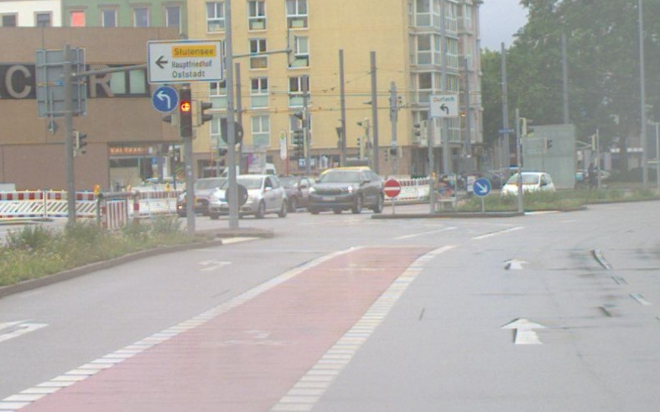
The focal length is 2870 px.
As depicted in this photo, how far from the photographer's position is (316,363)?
23555mm

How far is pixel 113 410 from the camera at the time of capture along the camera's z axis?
1874 centimetres

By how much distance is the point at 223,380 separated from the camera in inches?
844

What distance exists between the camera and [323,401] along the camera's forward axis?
19626mm

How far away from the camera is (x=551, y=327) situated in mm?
29067

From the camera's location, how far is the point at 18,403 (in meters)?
19.5
